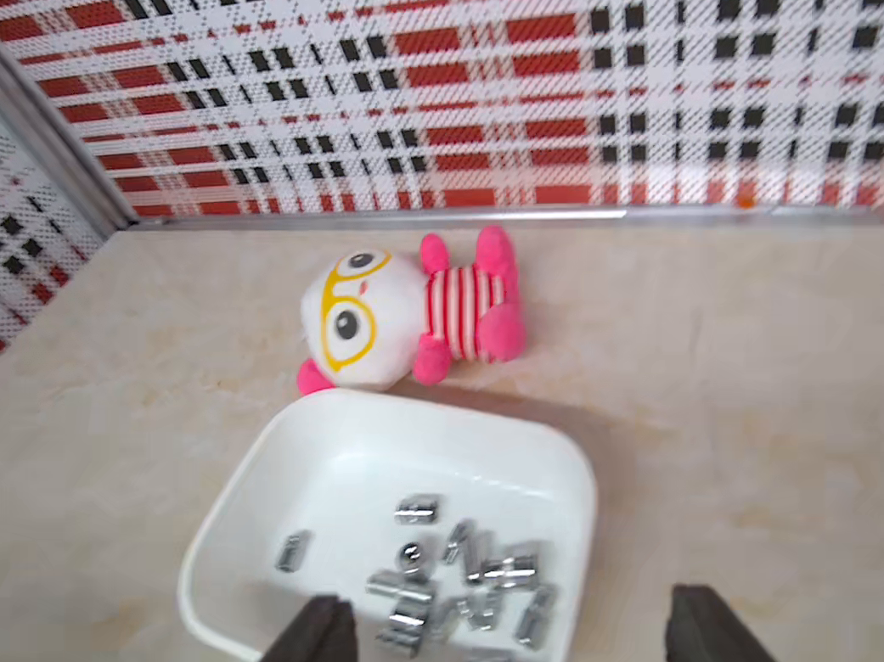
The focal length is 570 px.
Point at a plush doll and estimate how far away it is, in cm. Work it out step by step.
Location: (394, 316)
Opposite edges: (303, 325), (519, 297)
Apparent size = √((519 - 303)² + (325 - 297)²) = 218 px
True size ≈ 18.1 cm
Depth = focal length · true size / apparent size = 570 · 18.1 / 218 = 47.3 cm
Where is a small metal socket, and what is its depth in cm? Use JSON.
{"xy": [417, 511], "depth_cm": 41.1}
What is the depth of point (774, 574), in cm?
35.2
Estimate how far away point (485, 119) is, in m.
0.620
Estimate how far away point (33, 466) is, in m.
0.535
